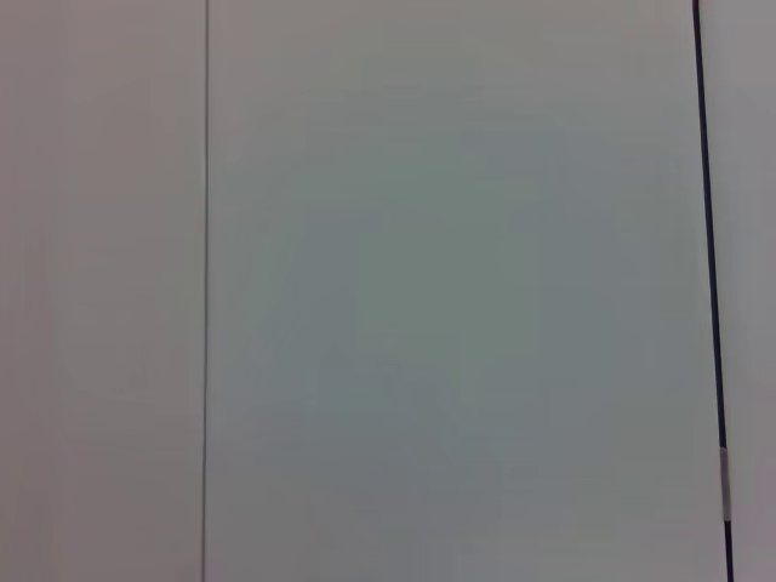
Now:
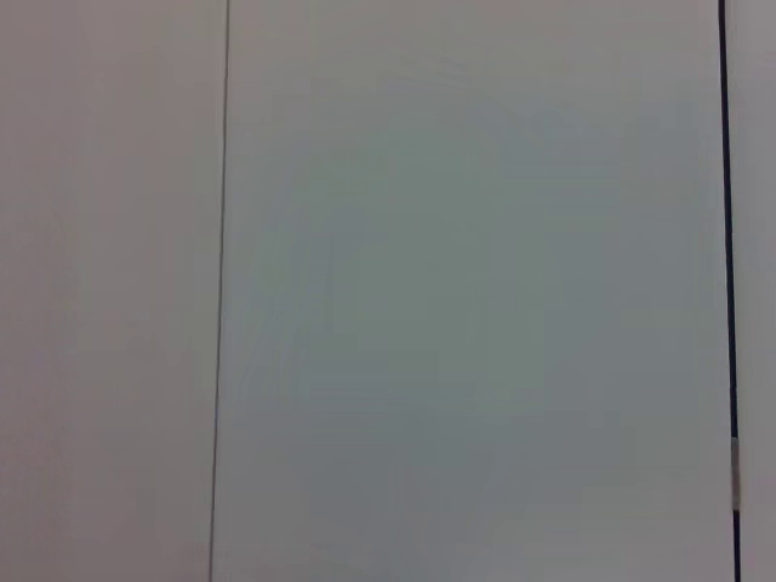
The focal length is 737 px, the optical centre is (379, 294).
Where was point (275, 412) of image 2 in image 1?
[259, 432]
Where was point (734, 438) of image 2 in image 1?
[722, 448]
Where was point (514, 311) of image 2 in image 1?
[497, 322]
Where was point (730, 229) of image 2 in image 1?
[711, 235]
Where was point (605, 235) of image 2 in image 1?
[586, 244]
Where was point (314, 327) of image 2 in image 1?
[296, 345]
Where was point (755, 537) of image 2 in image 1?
[747, 547]
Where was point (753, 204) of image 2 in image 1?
[734, 209]
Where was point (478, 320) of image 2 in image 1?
[461, 333]
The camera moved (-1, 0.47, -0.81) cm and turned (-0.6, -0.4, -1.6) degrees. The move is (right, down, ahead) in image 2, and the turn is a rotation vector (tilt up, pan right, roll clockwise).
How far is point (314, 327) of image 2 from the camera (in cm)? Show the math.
Match in image 1: (296, 345)
Lens distortion: small
Without the rotation = (296, 345) rotated by (0.6, 0.4, 1.6) degrees = (300, 335)
Disparity in x = 300 - 314 = -14 px
Pixels from centre = 300 - 379 = -79 px
Depth = (focal length * move right - pixels from centre * move ahead) / disparity = (737 * (-1) - (-79) * (-0.81)) / (-14) = (-737 - 63.99) / (-14) = -800.99 / (-14) = 57.2 cm
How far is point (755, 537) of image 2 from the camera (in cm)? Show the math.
Match in image 1: (747, 547)
Lens distortion: small
Without the rotation = (747, 547) rotated by (0.6, 0.4, 1.6) degrees = (745, 549)
Disparity in y = 549 - 537 = 12 px
Pixels from centre = 549 - 294 = 255 px
Depth = (focal length * move down - pixels from centre * move ahead) / disparity = (737 * 0.47 - 255 * (-0.81)) / 12 = (346.39 - (-206.55)) / 12 = 552.94 / 12 = 46.1 cm
